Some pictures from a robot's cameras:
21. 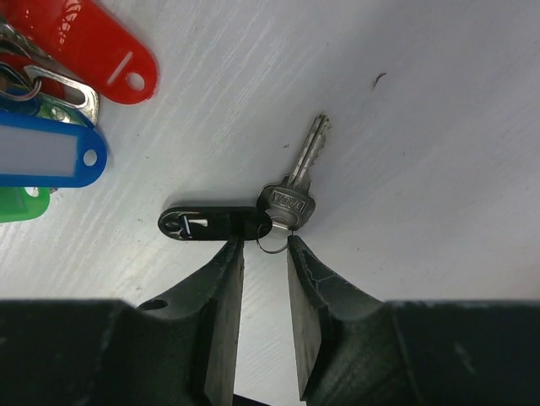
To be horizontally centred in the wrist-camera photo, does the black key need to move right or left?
right
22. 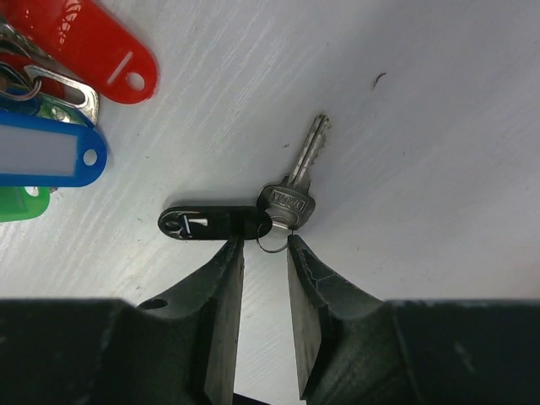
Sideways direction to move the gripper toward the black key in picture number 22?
left
